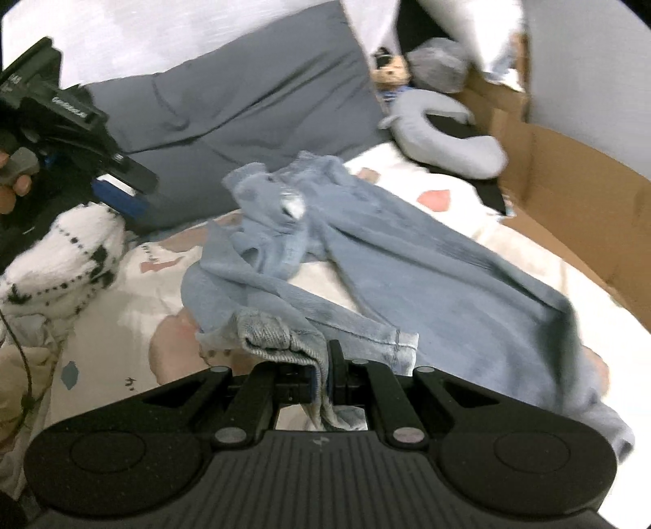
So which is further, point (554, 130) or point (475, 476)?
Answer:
Point (554, 130).
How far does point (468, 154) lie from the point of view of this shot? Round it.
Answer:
55 centimetres.
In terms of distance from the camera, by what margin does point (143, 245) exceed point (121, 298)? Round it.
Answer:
13 centimetres.
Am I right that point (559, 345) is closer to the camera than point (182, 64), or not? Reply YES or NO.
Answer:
YES.
